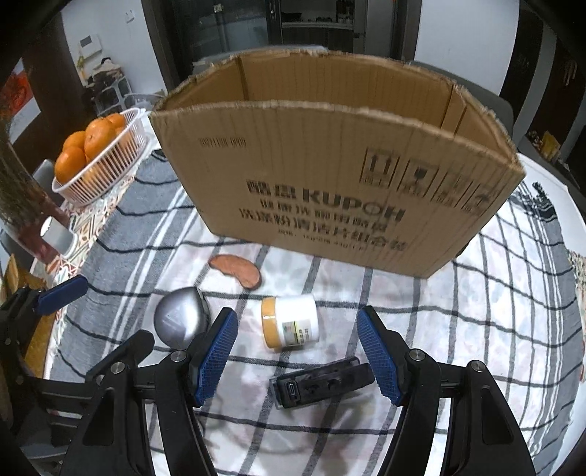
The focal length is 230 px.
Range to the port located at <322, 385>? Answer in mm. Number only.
126
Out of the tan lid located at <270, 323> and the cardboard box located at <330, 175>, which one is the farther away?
tan lid
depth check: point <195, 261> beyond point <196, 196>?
yes
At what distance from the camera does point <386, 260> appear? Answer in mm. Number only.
183
